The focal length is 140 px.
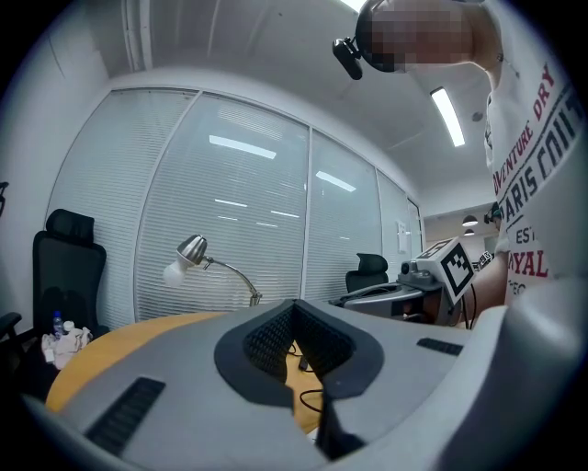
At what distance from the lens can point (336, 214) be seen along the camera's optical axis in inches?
47.01

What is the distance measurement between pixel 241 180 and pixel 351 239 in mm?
1052

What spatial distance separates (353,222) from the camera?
4.232 feet

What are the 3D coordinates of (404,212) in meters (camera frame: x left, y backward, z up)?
(-1.915, -2.025, 0.373)

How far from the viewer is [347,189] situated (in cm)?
132.3

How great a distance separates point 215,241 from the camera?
0.746m

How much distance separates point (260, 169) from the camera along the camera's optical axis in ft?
3.042

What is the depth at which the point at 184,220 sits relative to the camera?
2.211 feet

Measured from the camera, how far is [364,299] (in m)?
0.152

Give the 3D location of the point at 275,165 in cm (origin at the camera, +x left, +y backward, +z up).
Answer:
(14.7, -98.6, 52.0)

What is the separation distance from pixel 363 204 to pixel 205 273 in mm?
1552

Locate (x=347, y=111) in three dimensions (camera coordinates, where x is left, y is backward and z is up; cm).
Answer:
(-83.1, -167.2, 190.2)

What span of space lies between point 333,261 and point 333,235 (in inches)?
8.80

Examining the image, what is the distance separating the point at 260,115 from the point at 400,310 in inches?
58.26

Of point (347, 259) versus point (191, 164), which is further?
point (347, 259)

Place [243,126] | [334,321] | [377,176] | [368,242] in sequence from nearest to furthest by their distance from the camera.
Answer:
[334,321], [243,126], [368,242], [377,176]

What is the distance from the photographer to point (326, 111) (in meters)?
1.438

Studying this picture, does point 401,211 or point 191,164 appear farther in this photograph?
point 401,211

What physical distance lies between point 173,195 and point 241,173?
17.81 inches

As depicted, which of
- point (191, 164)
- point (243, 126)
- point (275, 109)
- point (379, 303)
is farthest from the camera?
point (275, 109)

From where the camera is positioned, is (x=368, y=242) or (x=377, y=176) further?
(x=377, y=176)

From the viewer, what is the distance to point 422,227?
99.40 inches

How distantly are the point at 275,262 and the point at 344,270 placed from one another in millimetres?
645
